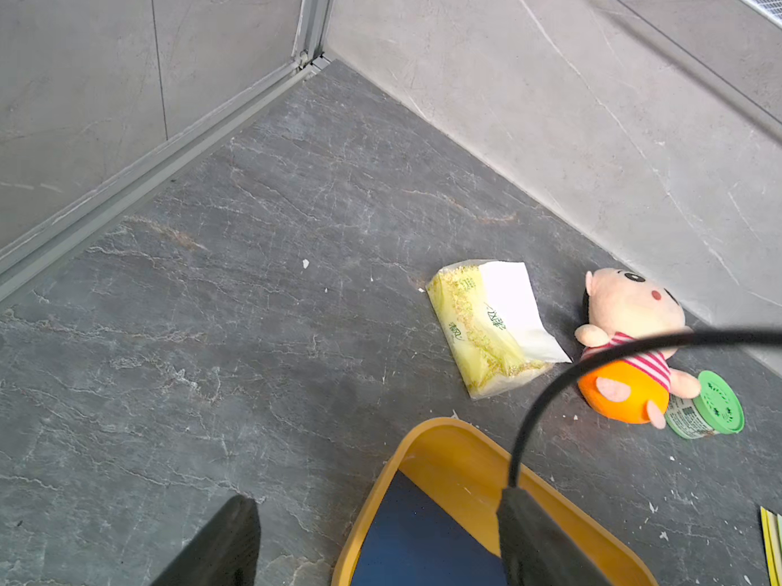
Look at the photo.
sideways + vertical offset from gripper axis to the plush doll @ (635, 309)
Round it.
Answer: You'd move 28 centimeters to the right and 11 centimeters down.
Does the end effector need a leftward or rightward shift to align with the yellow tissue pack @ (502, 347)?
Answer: I'm going with right.
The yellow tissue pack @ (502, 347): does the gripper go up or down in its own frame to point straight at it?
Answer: It's down in the gripper's frame.
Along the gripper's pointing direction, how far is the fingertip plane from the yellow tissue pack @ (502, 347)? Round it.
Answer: That'd be 24 centimeters.
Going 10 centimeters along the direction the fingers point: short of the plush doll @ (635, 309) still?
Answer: yes
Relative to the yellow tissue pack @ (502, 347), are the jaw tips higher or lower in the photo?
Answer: In the photo, the jaw tips appear lower than the yellow tissue pack @ (502, 347).
